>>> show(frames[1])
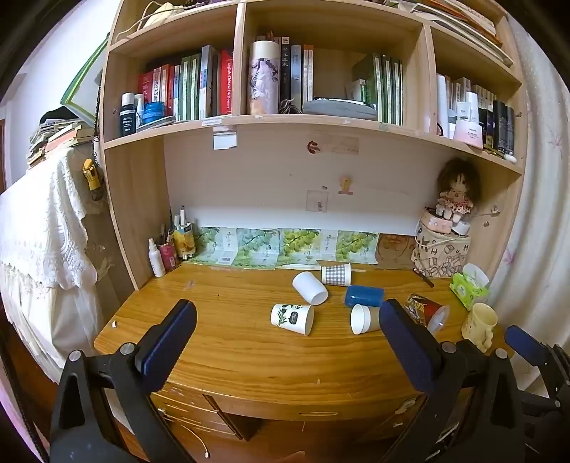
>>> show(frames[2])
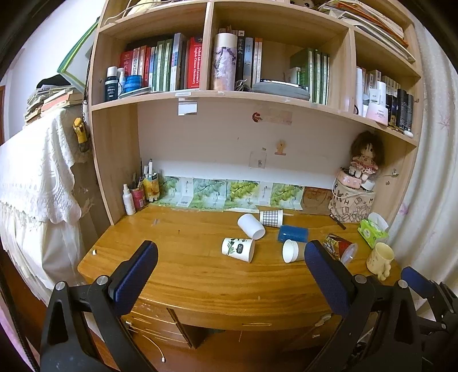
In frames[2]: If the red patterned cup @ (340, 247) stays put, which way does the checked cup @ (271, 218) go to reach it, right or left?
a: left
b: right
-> b
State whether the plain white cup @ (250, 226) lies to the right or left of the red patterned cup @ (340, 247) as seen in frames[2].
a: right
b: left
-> b
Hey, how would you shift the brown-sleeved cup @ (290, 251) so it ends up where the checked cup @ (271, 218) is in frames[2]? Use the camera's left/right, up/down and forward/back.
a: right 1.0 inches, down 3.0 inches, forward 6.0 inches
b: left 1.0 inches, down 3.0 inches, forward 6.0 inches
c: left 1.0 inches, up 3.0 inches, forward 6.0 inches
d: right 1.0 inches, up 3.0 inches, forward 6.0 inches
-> c
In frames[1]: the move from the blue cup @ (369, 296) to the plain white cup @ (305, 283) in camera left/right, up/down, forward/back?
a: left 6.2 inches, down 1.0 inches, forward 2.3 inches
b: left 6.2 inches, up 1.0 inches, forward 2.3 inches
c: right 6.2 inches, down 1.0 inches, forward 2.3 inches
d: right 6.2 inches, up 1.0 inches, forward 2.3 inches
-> b
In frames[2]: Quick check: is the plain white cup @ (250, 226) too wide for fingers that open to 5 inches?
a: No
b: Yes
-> a
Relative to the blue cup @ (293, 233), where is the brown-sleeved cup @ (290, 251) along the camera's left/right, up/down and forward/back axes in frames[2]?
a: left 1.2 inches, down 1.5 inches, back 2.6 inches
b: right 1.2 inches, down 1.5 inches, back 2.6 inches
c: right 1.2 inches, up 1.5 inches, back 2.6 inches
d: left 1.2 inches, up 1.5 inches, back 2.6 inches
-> a
